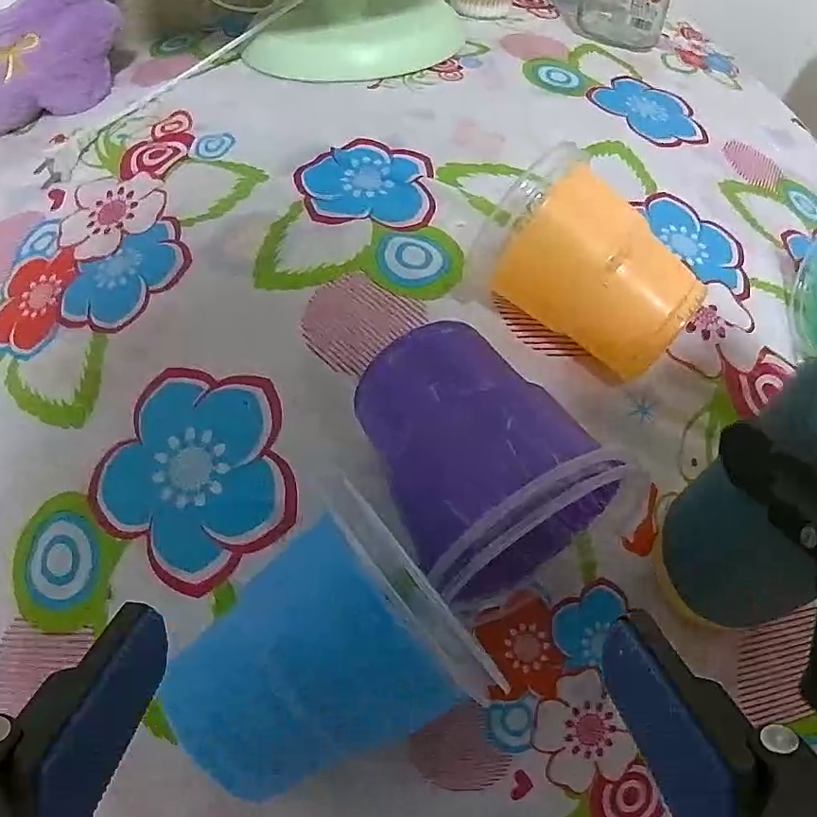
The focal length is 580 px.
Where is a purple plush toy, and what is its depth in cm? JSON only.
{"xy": [41, 26], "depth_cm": 28.1}
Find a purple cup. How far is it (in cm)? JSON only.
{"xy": [497, 478], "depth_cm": 14.4}
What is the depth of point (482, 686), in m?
0.130
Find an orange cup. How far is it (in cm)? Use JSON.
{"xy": [576, 256], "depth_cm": 19.2}
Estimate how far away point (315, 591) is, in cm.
13.7
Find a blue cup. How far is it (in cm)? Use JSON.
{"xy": [339, 653], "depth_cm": 13.0}
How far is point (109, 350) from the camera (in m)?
0.249
